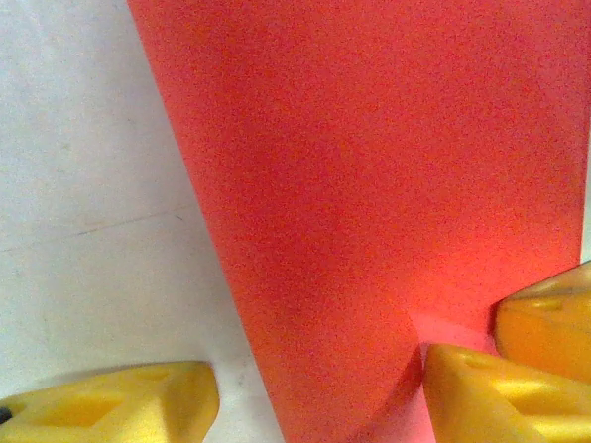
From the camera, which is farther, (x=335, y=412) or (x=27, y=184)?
(x=335, y=412)

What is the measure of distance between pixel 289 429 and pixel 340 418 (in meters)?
0.01

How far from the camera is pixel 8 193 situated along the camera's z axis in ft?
0.22

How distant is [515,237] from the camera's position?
93mm

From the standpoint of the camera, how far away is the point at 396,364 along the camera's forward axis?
9.8 centimetres

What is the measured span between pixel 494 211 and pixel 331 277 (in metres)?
0.04

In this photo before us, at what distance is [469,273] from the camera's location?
0.308 feet

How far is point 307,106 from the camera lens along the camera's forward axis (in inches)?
2.76

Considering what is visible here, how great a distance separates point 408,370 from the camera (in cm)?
10.0

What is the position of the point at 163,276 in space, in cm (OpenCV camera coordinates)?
(-2.6, 1.1, 7.7)

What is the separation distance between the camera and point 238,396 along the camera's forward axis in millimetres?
92

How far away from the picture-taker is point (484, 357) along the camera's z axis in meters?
0.08

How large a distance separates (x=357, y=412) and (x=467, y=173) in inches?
2.61

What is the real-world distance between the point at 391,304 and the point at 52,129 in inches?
3.01

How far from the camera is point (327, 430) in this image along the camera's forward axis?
10.1 cm

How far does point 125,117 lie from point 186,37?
0.02 metres

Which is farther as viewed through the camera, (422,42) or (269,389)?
(269,389)

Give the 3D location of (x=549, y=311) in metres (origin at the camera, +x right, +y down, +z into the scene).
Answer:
(0.058, 0.021, 0.087)

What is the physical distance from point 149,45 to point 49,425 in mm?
63

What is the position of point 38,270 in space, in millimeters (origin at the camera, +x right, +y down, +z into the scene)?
(-47, 9, 71)
